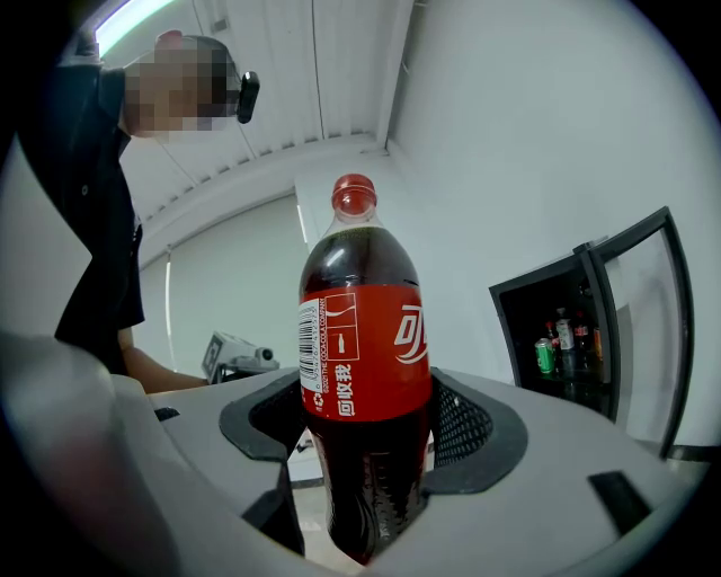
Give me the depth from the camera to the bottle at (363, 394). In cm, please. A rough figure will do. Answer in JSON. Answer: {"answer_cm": 7}
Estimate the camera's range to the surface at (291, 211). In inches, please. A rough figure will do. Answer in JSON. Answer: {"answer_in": 58}
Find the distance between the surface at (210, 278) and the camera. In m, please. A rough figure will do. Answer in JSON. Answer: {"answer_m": 1.29}
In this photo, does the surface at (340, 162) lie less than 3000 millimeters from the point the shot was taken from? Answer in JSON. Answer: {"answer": true}
